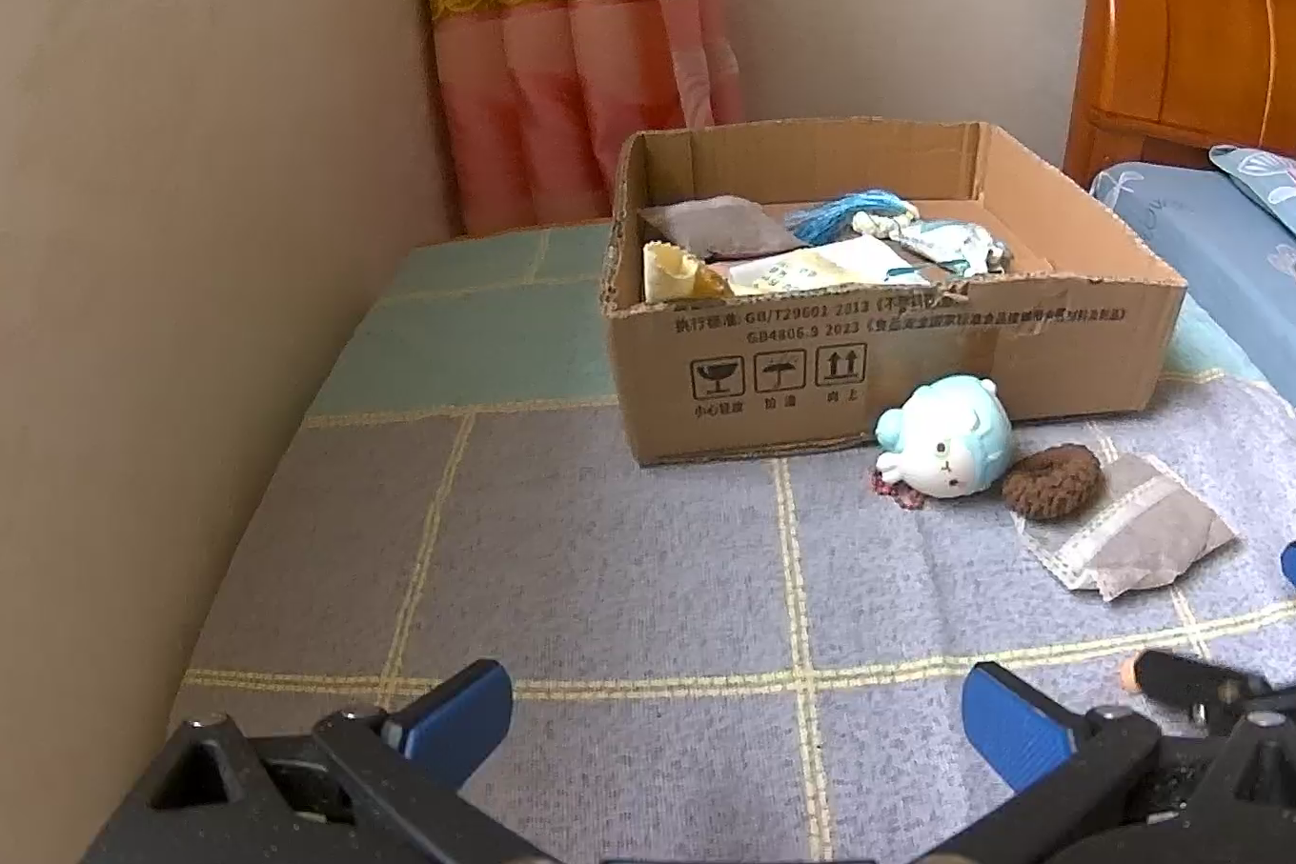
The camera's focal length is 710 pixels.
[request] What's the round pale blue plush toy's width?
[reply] 5.1 cm.
